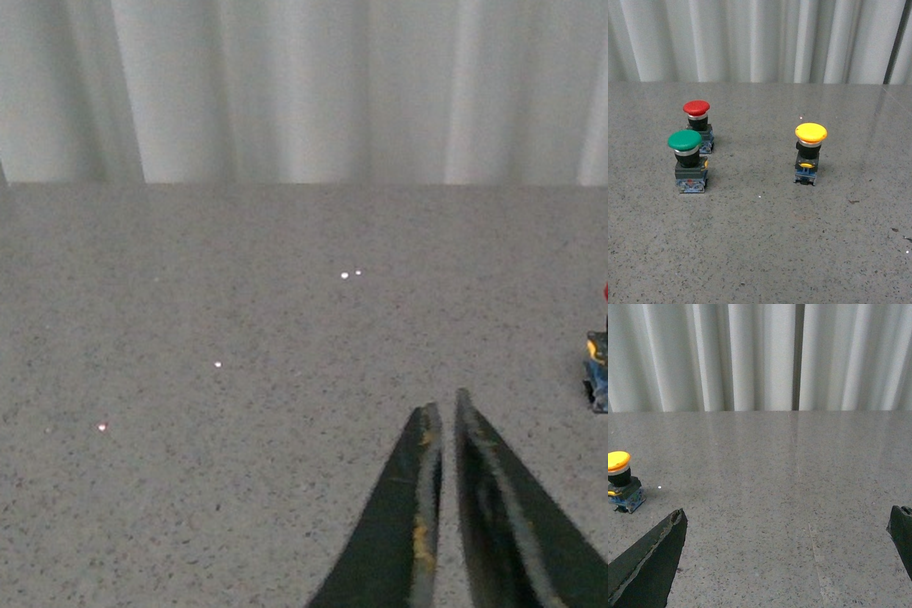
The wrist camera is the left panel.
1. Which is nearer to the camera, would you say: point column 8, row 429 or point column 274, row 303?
point column 8, row 429
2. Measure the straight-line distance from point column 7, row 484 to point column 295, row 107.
42.2 cm
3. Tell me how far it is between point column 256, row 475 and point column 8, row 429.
14.9 cm
